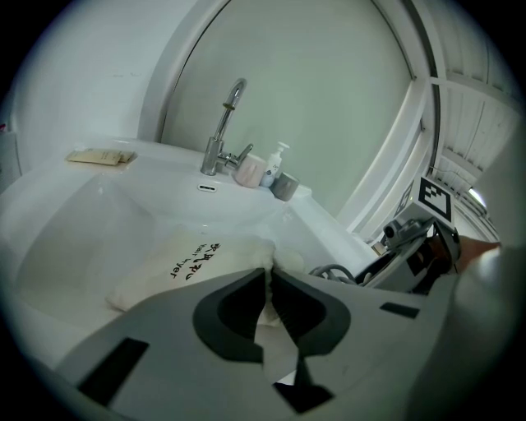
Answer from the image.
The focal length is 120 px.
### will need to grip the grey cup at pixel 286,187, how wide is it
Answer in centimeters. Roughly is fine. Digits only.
9

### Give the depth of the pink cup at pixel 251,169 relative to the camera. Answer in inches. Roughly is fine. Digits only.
14

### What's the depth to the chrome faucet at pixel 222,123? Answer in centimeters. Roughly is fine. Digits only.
28

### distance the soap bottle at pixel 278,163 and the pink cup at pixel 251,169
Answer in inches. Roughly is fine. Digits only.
5

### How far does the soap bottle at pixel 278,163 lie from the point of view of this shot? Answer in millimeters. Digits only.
416

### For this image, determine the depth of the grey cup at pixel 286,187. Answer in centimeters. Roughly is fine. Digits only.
45

